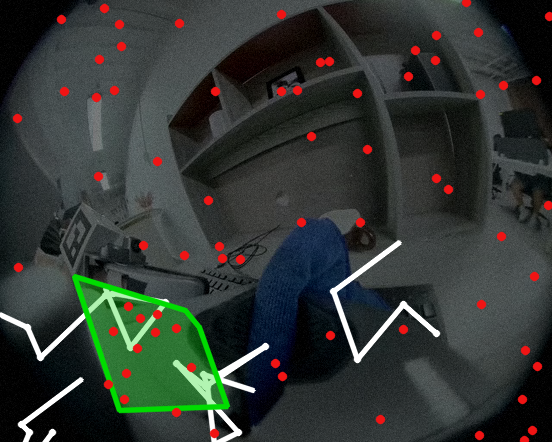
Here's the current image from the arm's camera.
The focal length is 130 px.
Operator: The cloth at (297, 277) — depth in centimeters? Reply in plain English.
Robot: Its depth is about 7.8 cm.
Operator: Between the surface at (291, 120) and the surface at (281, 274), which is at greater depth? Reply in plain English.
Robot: The surface at (291, 120) is the more distant one.
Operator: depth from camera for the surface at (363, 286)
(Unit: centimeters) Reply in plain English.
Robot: 16.2 cm, roughly.
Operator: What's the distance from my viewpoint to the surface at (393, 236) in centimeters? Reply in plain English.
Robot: That's 22.7 cm.
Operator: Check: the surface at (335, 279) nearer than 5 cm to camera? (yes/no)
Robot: No.
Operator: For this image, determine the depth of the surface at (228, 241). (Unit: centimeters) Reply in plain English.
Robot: 54.6 cm, roughly.
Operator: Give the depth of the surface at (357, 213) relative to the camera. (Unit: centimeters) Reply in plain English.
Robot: It's about 25.0 cm away.
